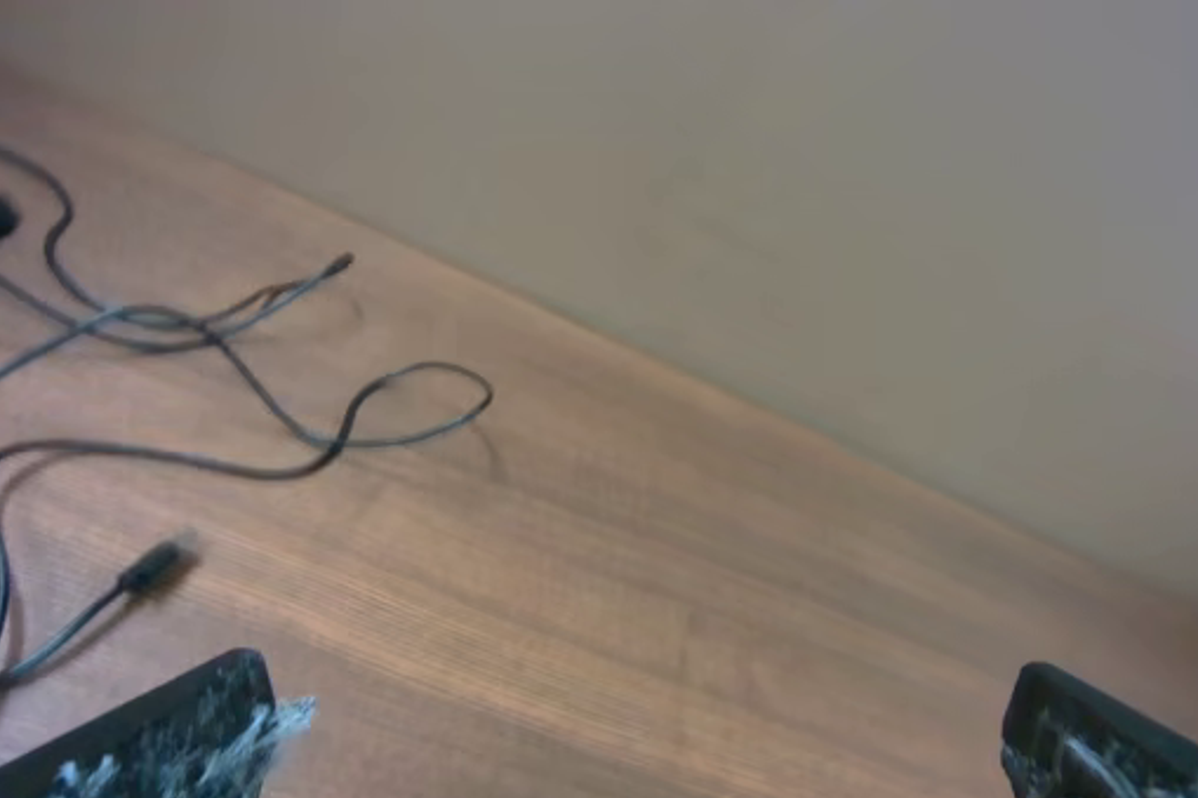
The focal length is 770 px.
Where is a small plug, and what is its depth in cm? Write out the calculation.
Position in the image: (170, 556)
Opposite edges: (124, 588), (196, 540)
Size in pixels = sqrt((196 - 124)^2 + (588 - 540)^2) = 87 px
Physical size: about 3.1 cm
Depth = focal length * physical size / size in pixels = 770 * 3.1 / 87 = 27.4 cm
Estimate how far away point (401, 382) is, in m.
0.447
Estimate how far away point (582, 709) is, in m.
0.313
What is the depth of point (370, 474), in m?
0.371
